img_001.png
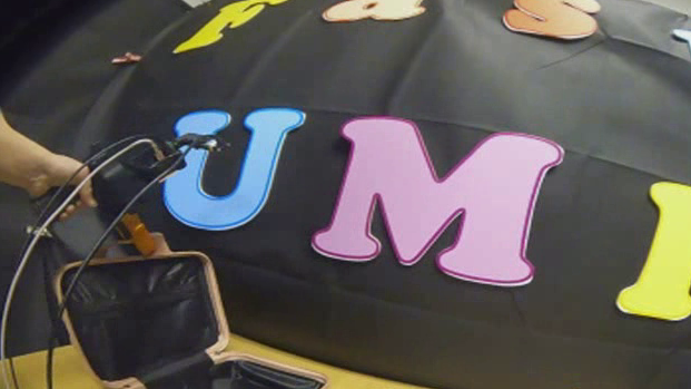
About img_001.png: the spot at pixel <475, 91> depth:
0.507m.
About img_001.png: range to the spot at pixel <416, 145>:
0.526m.
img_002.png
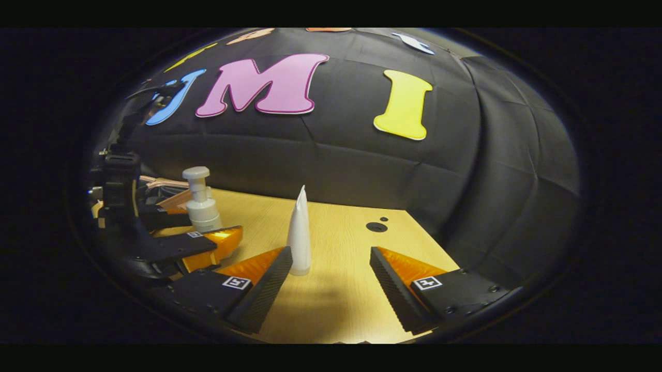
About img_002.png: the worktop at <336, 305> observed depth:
0.158m.
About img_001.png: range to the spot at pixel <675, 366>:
0.316m.
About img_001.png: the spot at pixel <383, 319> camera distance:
0.541m.
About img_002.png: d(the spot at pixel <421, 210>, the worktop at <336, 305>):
0.543m.
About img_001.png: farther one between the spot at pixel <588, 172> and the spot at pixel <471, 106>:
The spot at pixel <471, 106>.
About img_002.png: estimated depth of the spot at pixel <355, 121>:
0.362m.
